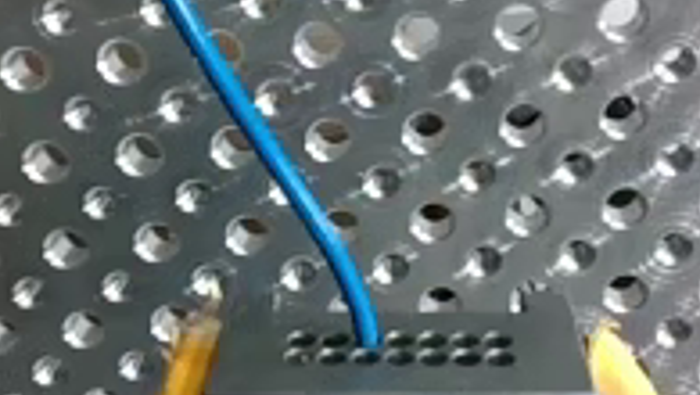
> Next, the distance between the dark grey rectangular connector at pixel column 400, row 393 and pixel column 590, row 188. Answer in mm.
114 mm.
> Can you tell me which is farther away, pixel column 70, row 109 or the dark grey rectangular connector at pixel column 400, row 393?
Pixel column 70, row 109.
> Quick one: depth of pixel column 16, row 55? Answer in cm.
22.4 cm.
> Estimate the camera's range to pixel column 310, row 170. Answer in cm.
22.6 cm.
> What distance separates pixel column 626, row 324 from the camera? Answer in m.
0.235 m.
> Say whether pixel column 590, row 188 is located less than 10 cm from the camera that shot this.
No.
